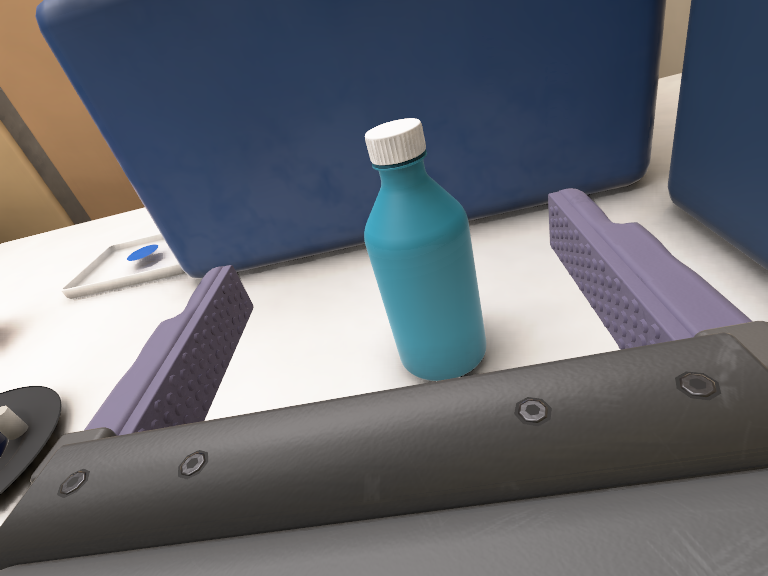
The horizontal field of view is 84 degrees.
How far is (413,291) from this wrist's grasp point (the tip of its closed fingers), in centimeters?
12.2

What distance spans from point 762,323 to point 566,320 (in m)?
0.280

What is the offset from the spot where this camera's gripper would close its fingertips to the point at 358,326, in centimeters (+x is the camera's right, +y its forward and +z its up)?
(-2.6, 24.9, -4.8)

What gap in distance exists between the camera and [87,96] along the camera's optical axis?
1.398 feet

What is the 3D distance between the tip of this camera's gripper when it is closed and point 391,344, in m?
0.225

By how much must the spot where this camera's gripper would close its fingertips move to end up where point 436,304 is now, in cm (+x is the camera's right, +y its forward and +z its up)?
(3.2, 12.5, -2.3)

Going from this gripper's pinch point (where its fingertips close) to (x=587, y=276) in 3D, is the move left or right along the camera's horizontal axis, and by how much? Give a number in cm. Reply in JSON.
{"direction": "right", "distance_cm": 5.3}

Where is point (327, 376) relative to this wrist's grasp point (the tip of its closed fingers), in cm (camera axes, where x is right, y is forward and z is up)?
(-4.9, 20.3, -8.6)

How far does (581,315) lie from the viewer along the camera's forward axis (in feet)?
1.121

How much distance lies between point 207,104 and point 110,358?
28.8 centimetres

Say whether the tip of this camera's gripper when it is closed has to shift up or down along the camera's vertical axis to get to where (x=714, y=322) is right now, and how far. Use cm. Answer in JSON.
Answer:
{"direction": "down", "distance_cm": 1.8}

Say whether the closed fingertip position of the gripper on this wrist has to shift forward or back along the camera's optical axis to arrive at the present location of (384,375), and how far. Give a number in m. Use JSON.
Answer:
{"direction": "forward", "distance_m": 0.188}

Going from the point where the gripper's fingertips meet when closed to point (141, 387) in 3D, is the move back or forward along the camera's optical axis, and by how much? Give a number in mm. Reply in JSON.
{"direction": "back", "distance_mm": 48}

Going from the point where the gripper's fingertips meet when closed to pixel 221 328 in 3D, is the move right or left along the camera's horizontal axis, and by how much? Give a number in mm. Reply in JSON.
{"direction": "left", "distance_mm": 54}

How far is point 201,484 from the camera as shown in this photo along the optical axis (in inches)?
2.41

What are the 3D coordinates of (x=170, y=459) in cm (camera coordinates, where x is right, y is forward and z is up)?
(-3.3, 6.7, -2.7)

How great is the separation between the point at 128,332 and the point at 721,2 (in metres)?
0.627

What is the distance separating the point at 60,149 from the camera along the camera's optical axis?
1066 mm

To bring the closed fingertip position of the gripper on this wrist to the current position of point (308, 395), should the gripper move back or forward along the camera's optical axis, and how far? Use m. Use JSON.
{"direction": "forward", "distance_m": 0.191}

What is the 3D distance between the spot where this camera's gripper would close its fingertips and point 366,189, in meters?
0.342
